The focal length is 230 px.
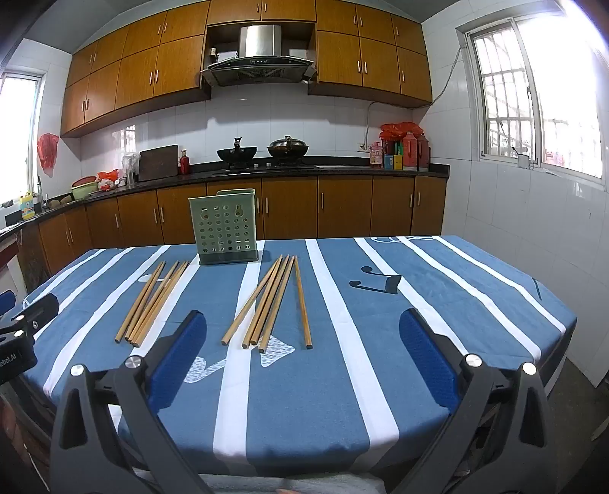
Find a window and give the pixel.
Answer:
(533, 95)

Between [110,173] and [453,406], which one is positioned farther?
[110,173]

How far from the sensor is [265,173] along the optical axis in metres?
1.497

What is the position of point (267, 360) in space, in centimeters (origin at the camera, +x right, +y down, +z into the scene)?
(-4.0, 12.6, 23.9)

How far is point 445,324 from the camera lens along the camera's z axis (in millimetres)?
275

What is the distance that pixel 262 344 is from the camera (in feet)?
0.841

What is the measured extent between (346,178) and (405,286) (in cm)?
135.4

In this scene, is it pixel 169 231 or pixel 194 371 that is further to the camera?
pixel 169 231

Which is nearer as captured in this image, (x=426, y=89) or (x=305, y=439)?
(x=305, y=439)

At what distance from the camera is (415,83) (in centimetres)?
157.8

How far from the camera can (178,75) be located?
1.263 metres

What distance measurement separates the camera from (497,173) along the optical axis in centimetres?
117.6

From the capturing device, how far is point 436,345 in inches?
2.99

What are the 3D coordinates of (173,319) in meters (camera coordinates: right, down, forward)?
(-0.190, 0.105, 0.294)

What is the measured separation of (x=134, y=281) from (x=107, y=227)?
1.593m

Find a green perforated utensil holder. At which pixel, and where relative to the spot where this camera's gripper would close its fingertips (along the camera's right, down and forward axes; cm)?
(227, 226), offset (-15.3, -7.9, 32.4)

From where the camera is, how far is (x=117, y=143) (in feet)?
5.352

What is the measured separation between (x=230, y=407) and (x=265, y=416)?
0.035m

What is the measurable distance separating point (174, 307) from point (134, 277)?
176mm
